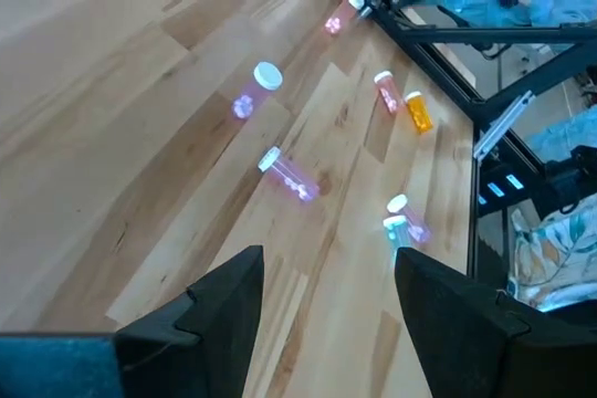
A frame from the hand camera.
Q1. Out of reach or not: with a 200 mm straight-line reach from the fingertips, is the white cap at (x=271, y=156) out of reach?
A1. yes

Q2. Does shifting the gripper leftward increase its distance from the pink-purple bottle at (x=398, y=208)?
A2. yes

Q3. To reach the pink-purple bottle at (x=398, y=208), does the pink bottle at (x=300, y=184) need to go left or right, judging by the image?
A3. right

